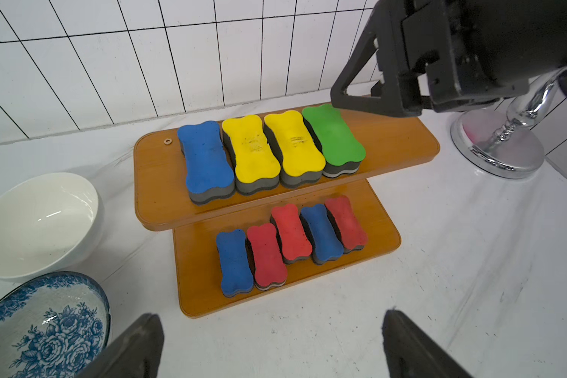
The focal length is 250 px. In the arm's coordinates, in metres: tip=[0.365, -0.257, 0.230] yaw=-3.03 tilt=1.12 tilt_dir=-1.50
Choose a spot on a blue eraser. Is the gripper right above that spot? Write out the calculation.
Blue eraser: pixel (238, 281)
Going straight down, the gripper lands at: (247, 362)
Gap right in the image ≈ -0.014 m
Gap up in the image ≈ 0.068 m
Image right, in the arm's axes = (cos(yaw), sin(yaw)) = (cos(-3.03), sin(-3.03)) = (-0.994, -0.111)
Image up, in the arm's axes = (-sin(yaw), cos(yaw)) = (0.111, -0.994)
Move = gap right * image right + gap up * image up = -0.014 * (-0.994, -0.111) + 0.068 * (0.111, -0.994) = (0.021, -0.066) m
Goal = tip + move = (0.365, -0.257) + (0.021, -0.066) = (0.386, -0.323) m
Length of the move = sqrt(0.021^2 + (-0.066)^2) = 0.069 m
Lined up (within 0.02 m)? 0.069 >= 0.02, so no
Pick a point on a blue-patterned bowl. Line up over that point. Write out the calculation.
Blue-patterned bowl: pixel (41, 333)
Going straight down, the gripper lands at: (247, 362)
Gap right in the image ≈ -0.211 m
Gap up in the image ≈ 0.022 m
Image right, in the arm's axes = (cos(yaw), sin(yaw)) = (cos(-3.03), sin(-3.03)) = (-0.994, -0.111)
Image up, in the arm's axes = (-sin(yaw), cos(yaw)) = (0.111, -0.994)
Move = gap right * image right + gap up * image up = -0.211 * (-0.994, -0.111) + 0.022 * (0.111, -0.994) = (0.212, 0.002) m
Goal = tip + move = (0.365, -0.257) + (0.212, 0.002) = (0.577, -0.255) m
Length of the move = sqrt(0.212^2 + 0.002^2) = 0.212 m
Lined up to begin with (within 0.02 m)? 0.212 >= 0.02, so no
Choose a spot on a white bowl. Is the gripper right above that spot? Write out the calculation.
White bowl: pixel (36, 232)
Going straight down, the gripper lands at: (247, 362)
Gap right in the image ≈ -0.265 m
Gap up in the image ≈ 0.122 m
Image right, in the arm's axes = (cos(yaw), sin(yaw)) = (cos(-3.03), sin(-3.03)) = (-0.994, -0.111)
Image up, in the arm's axes = (-sin(yaw), cos(yaw)) = (0.111, -0.994)
Move = gap right * image right + gap up * image up = -0.265 * (-0.994, -0.111) + 0.122 * (0.111, -0.994) = (0.277, -0.092) m
Goal = tip + move = (0.365, -0.257) + (0.277, -0.092) = (0.642, -0.349) m
Length of the move = sqrt(0.277^2 + (-0.092)^2) = 0.292 m
Lined up (within 0.02 m)? 0.292 >= 0.02, so no
